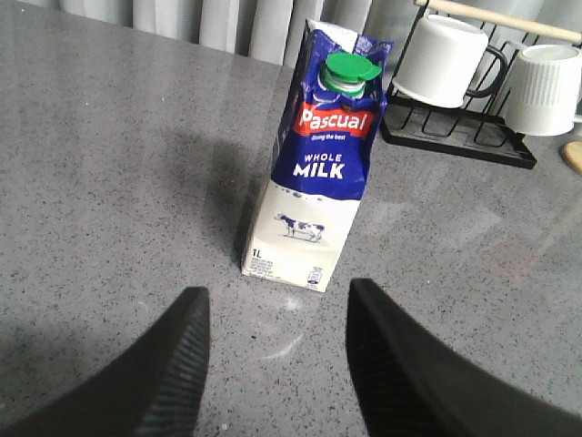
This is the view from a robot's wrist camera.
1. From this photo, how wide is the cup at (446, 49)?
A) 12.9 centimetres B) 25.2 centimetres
A
